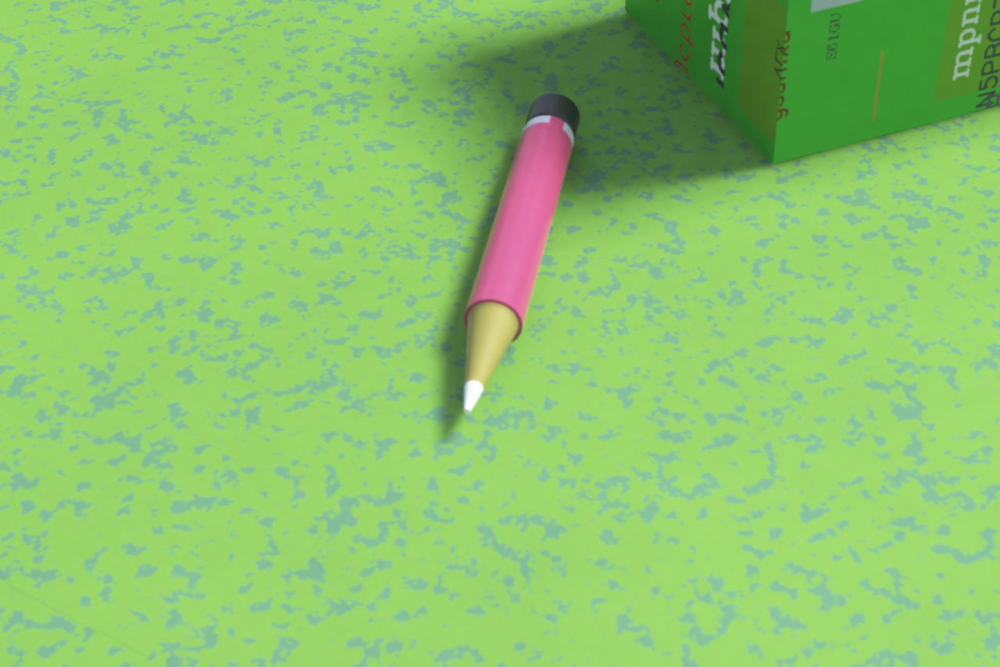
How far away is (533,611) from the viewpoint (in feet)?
0.998

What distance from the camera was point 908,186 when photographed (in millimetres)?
397

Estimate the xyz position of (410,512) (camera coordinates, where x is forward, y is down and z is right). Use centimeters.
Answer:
(32.2, 3.1, -1.6)

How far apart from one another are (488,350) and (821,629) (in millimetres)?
82

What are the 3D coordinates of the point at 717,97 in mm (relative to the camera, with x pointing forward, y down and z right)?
(420, -53, 49)

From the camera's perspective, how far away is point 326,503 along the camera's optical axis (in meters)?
0.324

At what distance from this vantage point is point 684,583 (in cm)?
30.9

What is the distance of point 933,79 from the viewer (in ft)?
1.335

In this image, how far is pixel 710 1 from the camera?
41.0 centimetres

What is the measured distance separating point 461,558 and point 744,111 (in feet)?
0.467

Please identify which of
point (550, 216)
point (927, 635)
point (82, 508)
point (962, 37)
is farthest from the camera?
point (962, 37)

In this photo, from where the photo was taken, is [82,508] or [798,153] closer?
[82,508]

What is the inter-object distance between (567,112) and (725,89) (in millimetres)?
38

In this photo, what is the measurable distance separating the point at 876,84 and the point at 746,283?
0.203 ft

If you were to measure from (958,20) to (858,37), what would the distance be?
2.5cm

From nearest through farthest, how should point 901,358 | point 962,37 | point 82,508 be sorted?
point 82,508, point 901,358, point 962,37

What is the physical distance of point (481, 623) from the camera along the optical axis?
0.992 ft

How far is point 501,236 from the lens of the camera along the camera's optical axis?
0.366 metres

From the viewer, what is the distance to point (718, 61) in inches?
16.32

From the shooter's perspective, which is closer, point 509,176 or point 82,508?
point 82,508

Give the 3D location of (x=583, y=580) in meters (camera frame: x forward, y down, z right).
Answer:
(0.309, 0.041, 0.014)

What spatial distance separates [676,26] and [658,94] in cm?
1.7
